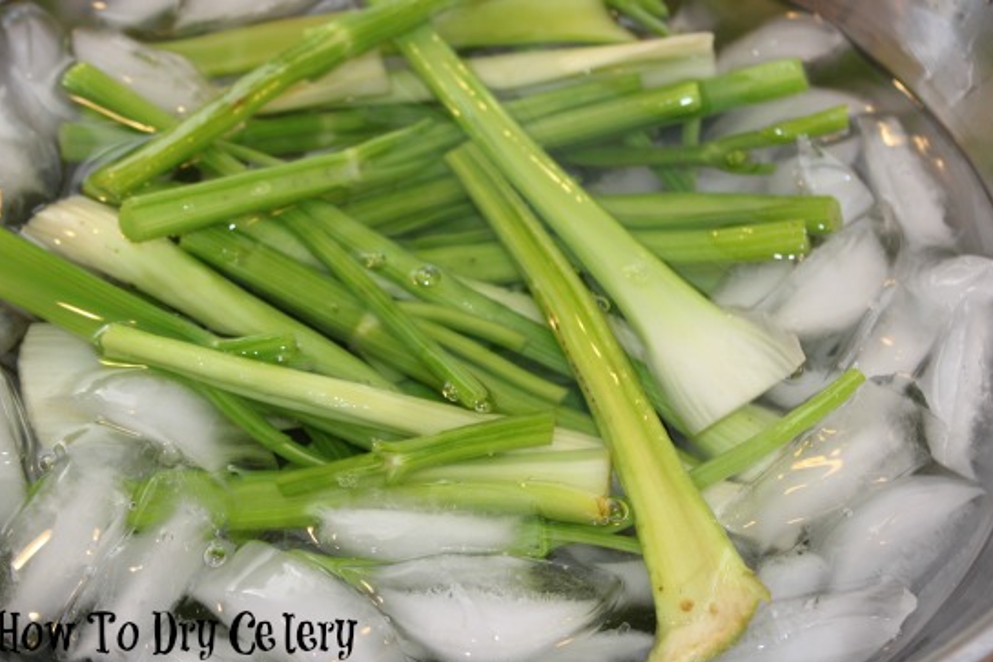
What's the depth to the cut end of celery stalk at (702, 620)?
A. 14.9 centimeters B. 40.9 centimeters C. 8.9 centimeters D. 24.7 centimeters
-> B
